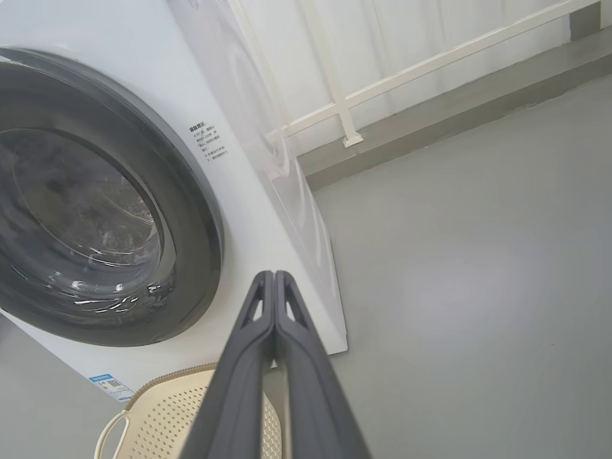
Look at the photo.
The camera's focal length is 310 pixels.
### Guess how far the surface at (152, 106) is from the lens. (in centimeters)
33.9

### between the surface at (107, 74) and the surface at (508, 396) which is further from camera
surface at (508, 396)

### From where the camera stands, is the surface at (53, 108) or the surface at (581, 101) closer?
surface at (53, 108)

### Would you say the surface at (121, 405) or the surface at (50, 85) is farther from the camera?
surface at (121, 405)

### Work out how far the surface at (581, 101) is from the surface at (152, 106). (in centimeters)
119.3

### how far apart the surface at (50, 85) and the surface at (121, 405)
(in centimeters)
75.1

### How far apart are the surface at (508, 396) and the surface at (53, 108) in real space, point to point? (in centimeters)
67.8

